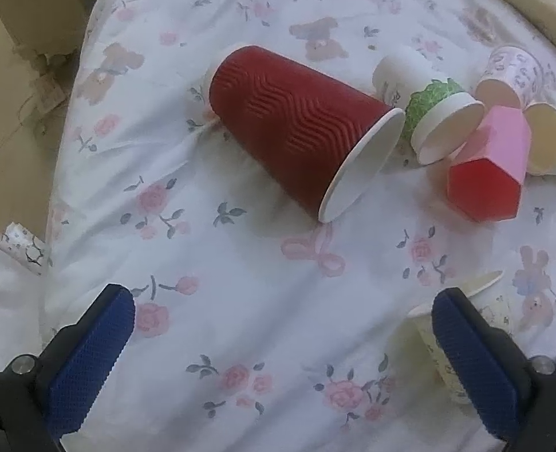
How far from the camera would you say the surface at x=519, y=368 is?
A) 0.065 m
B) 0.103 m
A) 0.065 m
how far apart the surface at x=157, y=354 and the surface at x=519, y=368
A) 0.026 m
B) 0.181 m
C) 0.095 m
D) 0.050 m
B) 0.181 m
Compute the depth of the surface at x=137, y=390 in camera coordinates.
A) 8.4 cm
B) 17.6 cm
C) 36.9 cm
B) 17.6 cm
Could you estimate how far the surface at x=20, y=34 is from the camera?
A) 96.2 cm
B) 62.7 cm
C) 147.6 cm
B) 62.7 cm
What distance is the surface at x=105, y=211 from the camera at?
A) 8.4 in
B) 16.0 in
A) 8.4 in
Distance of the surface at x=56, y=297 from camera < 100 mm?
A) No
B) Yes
A) No
